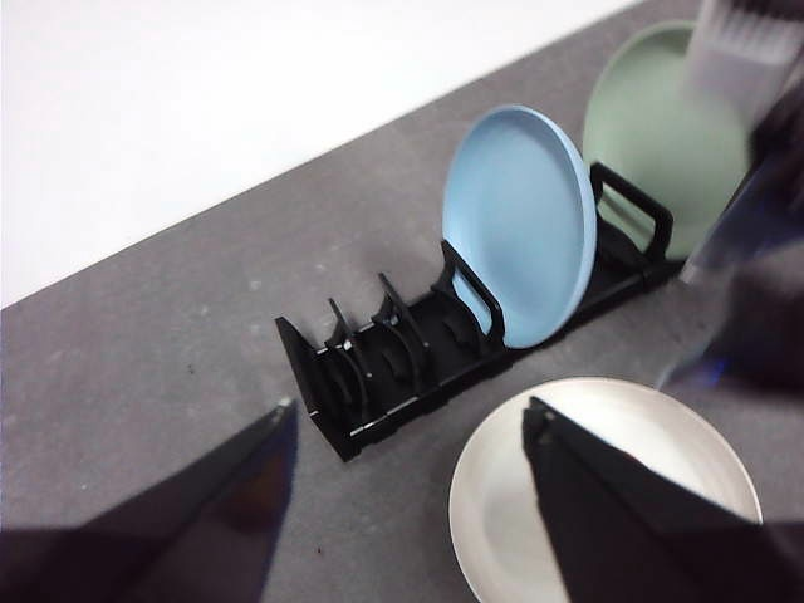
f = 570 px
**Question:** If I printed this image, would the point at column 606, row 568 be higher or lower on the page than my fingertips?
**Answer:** The point at column 606, row 568 is lower in the image.

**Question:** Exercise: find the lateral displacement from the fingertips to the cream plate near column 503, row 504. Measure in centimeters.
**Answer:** Roughly 6.9 cm right.

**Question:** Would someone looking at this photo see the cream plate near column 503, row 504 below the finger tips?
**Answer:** Yes.

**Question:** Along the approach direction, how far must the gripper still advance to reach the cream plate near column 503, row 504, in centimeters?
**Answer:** About 23.7 cm.

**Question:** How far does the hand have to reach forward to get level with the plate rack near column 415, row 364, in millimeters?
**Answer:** Around 342 mm forward.

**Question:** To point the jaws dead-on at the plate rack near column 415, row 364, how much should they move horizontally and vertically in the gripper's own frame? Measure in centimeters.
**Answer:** You'd move 0.3 cm right and 15.9 cm down.

